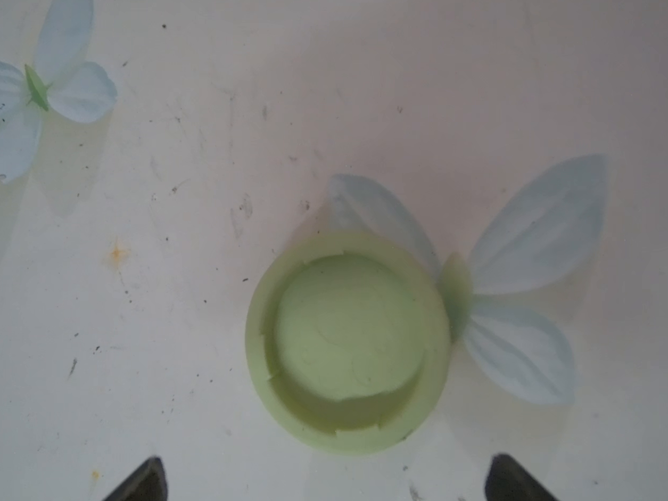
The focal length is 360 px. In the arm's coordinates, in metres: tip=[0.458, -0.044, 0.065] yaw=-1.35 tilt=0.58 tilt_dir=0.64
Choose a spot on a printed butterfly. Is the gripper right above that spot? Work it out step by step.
Printed butterfly: pixel (544, 227)
Where the gripper would land: (358, 417)
Error right in the image ~ 0.070 m
Error up in the image ~ 0.068 m
Image right, in the arm's axes = (cos(yaw), sin(yaw)) = (cos(-1.35), sin(-1.35)) = (0.219, -0.976)
Image up, in the arm's axes = (-sin(yaw), cos(yaw)) = (0.976, 0.219)
Move = error right * image right + error up * image up = 0.070 * (0.219, -0.976) + 0.068 * (0.976, 0.219) = (0.082, -0.053) m
Goal = tip + move = (0.458, -0.044) + (0.082, -0.053) = (0.540, -0.097) m
Length of the move = sqrt(0.082**2 + (-0.053)**2) = 0.098 m
Lined up (within 0.02 m)? 0.098 >= 0.02, so no
